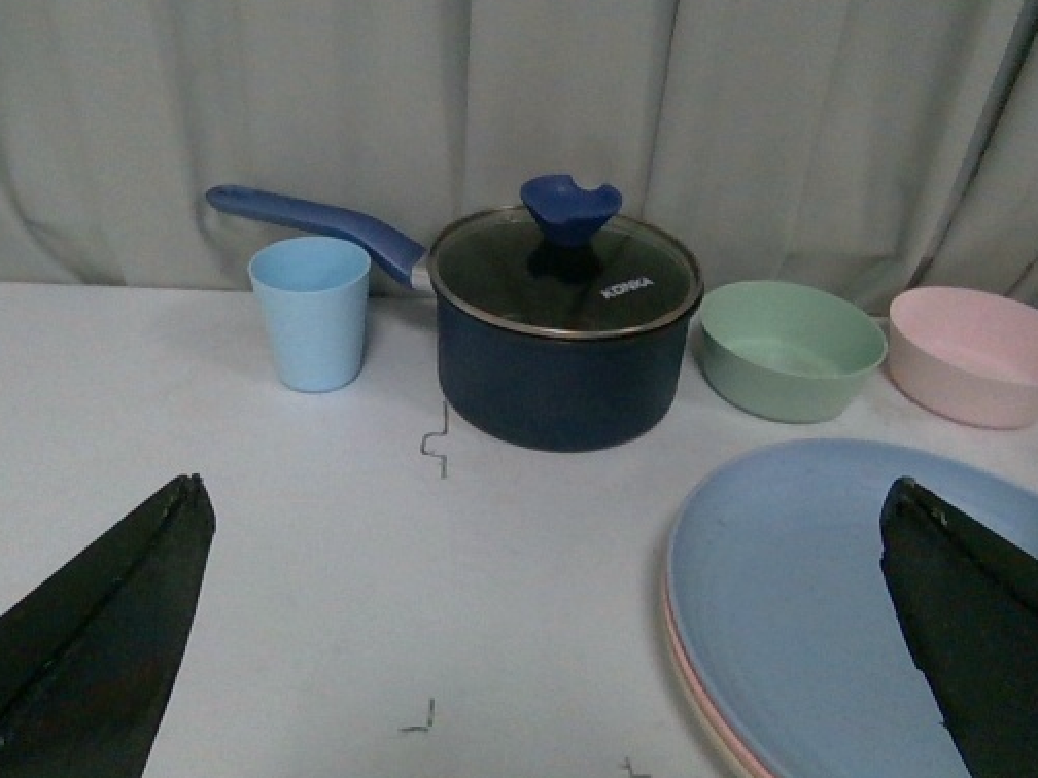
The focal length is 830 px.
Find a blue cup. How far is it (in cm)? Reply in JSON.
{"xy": [334, 266], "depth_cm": 55.3}
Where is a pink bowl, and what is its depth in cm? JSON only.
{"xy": [987, 379], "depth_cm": 51.0}
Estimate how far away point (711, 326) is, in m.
0.588
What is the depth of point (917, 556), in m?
0.093
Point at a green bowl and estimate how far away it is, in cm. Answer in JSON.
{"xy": [791, 350], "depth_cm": 59.7}
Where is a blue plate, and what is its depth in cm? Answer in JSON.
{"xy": [781, 608], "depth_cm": 39.3}
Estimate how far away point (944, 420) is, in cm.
53.9
